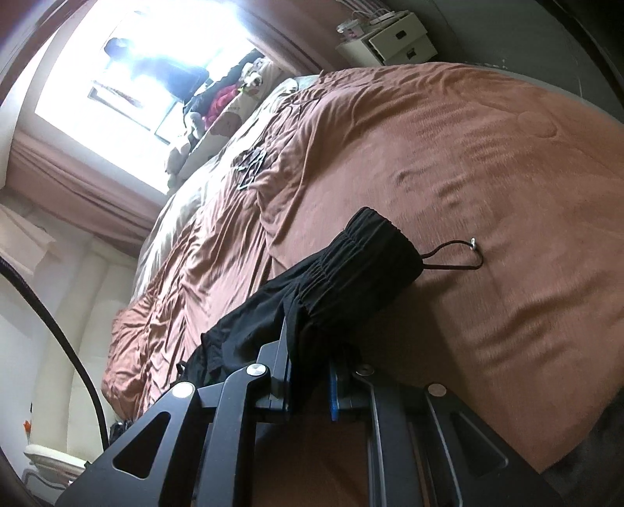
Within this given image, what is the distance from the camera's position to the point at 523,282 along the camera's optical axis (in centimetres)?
10.6

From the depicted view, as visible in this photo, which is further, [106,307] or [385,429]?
[106,307]

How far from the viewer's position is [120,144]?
49.90 inches

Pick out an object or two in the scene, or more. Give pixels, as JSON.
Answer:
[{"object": "drawstring", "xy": [460, 254]}]

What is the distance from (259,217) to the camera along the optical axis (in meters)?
0.393

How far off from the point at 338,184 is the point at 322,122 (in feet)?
0.436

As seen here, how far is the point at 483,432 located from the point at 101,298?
1.837 m

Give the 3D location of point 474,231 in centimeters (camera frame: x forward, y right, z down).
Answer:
(14.2, 11.3, -2.4)

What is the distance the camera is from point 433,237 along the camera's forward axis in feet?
0.536

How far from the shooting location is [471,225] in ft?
0.476

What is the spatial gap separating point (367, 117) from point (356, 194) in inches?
5.25

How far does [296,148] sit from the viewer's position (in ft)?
1.211

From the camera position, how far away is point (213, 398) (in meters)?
0.067

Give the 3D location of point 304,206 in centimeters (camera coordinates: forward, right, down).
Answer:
(31.1, -0.5, -7.7)

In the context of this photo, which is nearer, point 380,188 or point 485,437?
point 485,437

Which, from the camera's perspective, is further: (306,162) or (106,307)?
(106,307)

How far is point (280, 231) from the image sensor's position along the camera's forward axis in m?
0.325

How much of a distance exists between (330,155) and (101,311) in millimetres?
1632
